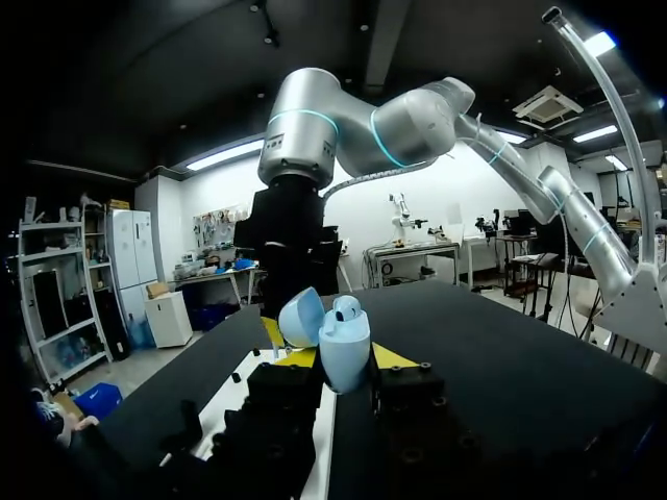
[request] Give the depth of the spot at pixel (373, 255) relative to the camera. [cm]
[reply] roughly 234.0 cm
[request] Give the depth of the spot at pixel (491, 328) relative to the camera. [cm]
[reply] roughly 31.3 cm
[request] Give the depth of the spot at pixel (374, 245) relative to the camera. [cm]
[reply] roughly 305.7 cm
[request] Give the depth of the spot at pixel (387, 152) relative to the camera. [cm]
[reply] roughly 25.4 cm
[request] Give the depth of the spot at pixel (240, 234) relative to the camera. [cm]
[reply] roughly 24.5 cm
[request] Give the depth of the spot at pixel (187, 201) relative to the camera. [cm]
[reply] roughly 302.7 cm
